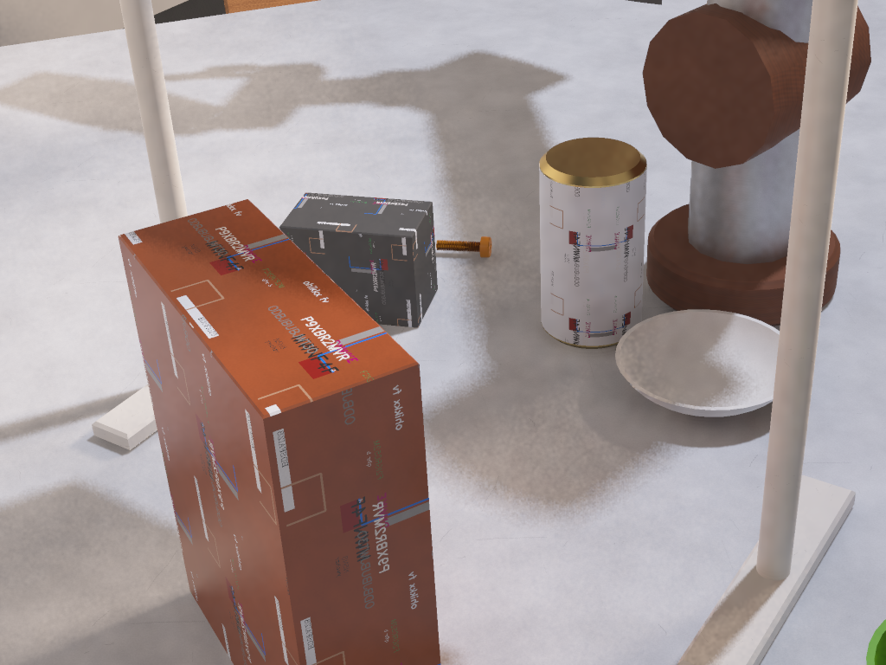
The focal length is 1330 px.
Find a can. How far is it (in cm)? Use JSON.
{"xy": [592, 241], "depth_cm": 81.4}
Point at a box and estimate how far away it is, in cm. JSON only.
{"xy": [285, 446], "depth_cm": 46.6}
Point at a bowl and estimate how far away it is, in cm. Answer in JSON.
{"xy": [701, 361], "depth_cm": 83.5}
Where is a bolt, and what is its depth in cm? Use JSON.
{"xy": [467, 246], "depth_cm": 96.6}
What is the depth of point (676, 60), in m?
0.816
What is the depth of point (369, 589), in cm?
51.9
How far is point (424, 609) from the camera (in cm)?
54.0
